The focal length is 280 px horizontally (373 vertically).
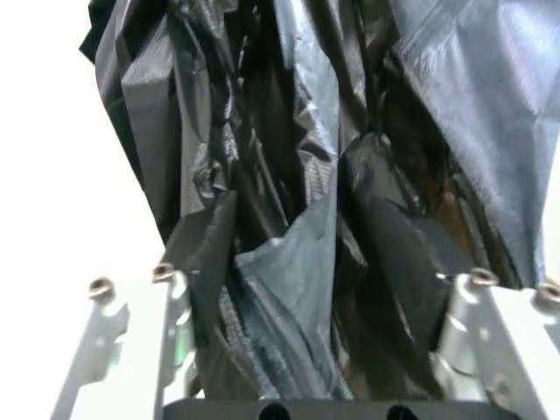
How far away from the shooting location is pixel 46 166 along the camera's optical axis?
23.3 cm

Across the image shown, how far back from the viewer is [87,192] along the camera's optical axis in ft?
0.853

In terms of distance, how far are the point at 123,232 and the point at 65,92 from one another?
119 mm

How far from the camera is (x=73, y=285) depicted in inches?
11.70

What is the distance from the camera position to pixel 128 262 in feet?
1.041

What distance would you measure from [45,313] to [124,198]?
5.10 inches

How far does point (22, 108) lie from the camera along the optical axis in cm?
20.7

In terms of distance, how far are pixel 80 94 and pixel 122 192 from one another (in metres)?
0.080

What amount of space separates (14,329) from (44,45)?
22.3 cm

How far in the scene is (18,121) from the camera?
20.9 cm

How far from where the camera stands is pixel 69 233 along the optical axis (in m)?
0.270

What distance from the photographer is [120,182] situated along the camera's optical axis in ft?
0.892

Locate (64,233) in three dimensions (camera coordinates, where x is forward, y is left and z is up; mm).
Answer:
(267, 204, -15)

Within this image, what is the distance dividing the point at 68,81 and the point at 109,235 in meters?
0.122

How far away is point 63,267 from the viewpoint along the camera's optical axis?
282 mm

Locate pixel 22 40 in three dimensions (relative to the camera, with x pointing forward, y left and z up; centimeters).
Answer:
(19.1, 17.4, 8.7)

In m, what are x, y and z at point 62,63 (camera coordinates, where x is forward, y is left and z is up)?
(0.207, 0.160, 0.082)
